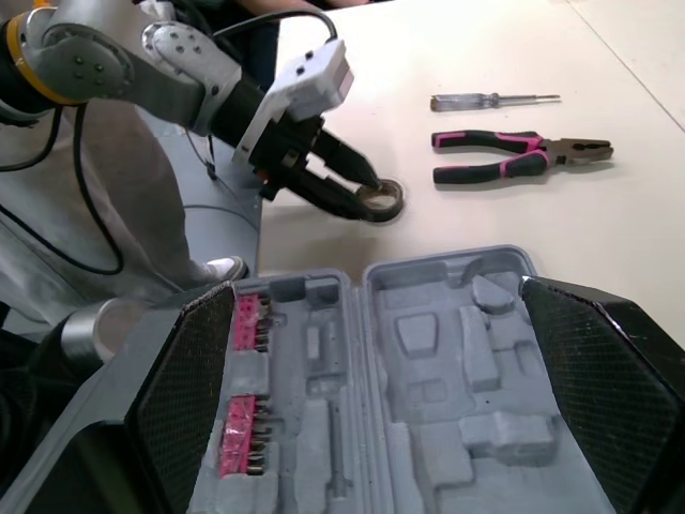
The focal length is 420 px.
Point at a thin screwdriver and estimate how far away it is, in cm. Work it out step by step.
Location: (472, 101)
Edges: (430, 103), (560, 98)
Size in pixels = √((560 − 430)² + (103 − 98)²) = 130 px
Real size ≈ 13.4 cm
Distance = focal length × real size / size in pixels = 420 × 13.4 / 130 = 43.3 cm
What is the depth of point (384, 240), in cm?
35.0
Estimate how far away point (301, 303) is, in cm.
31.5
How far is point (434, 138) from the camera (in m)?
0.404
